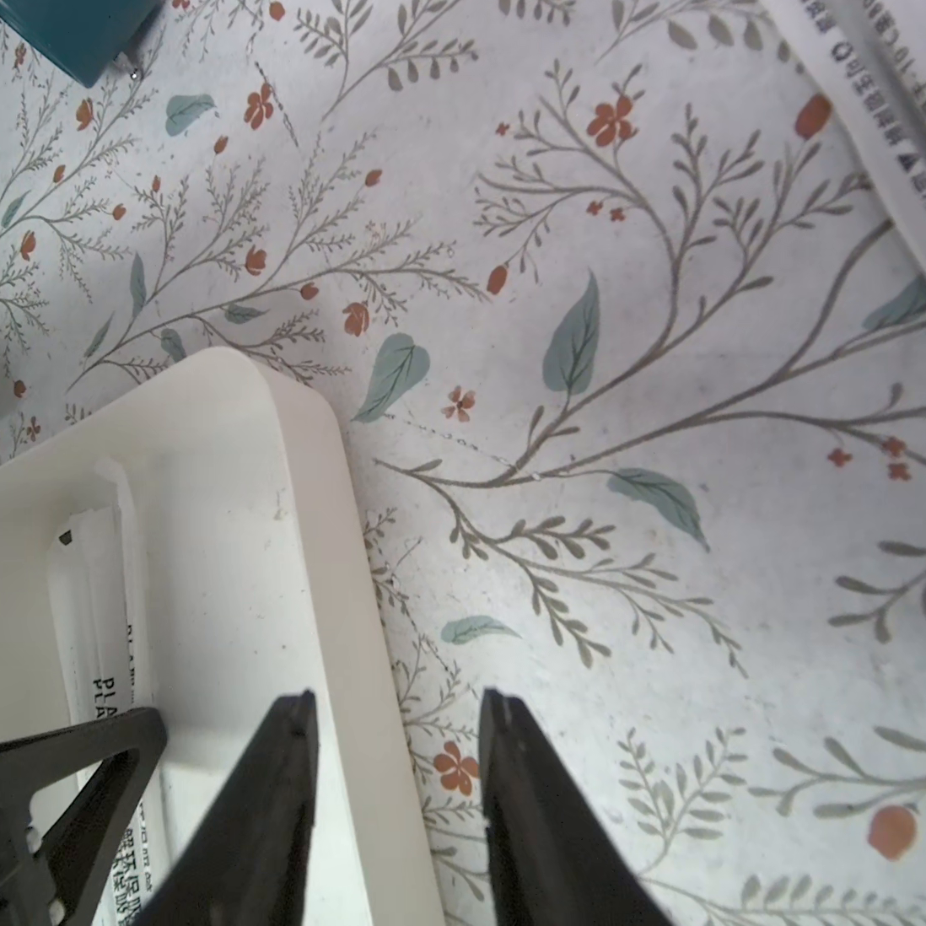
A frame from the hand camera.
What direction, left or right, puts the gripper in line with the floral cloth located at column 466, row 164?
right
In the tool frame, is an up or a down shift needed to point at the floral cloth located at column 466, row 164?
up
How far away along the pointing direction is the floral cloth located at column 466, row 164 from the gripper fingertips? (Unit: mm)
137
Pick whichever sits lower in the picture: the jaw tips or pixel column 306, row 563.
The jaw tips.
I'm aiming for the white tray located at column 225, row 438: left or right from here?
left
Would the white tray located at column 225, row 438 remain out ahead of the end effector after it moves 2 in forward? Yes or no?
Yes.
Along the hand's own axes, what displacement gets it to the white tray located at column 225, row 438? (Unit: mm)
left: 69 / down: 23 / forward: 134
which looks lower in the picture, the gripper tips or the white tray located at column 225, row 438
The gripper tips.
